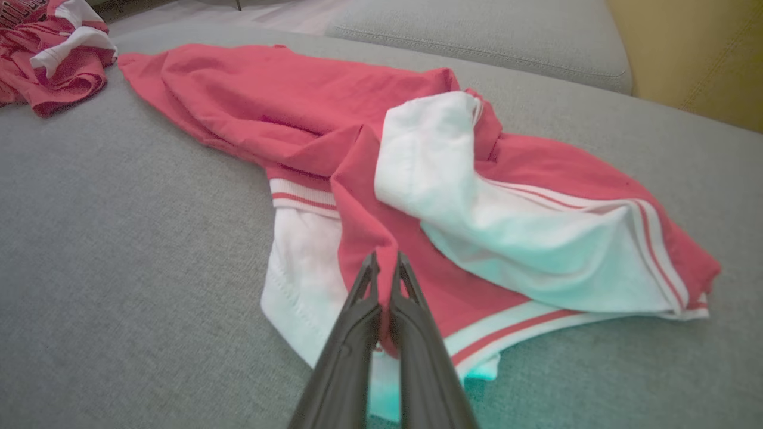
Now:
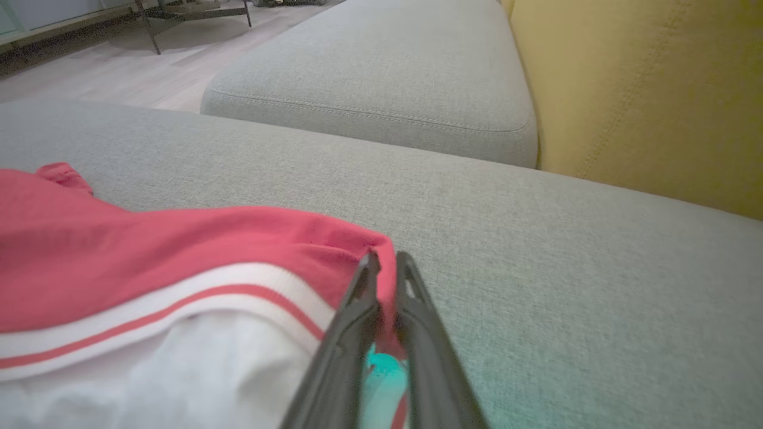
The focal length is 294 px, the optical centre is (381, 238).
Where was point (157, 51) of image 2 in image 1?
[238, 7]
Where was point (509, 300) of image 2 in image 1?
[643, 154]
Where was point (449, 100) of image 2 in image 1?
[556, 45]
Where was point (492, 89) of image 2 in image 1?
[594, 39]
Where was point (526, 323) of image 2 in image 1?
[657, 166]
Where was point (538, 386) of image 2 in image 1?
[670, 195]
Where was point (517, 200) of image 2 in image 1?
[636, 107]
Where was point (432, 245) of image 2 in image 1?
[578, 120]
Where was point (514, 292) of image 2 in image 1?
[645, 151]
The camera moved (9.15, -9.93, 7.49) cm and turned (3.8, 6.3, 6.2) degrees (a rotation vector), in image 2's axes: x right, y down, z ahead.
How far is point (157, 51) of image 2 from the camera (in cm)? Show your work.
Same point in image 1: (238, 7)
Lens distortion: too large to triangulate
Estimated depth ≈ 157.6 cm
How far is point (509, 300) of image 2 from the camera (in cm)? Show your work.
Same point in image 1: (643, 154)
Lens distortion: too large to triangulate
Estimated depth ≈ 15.7 cm
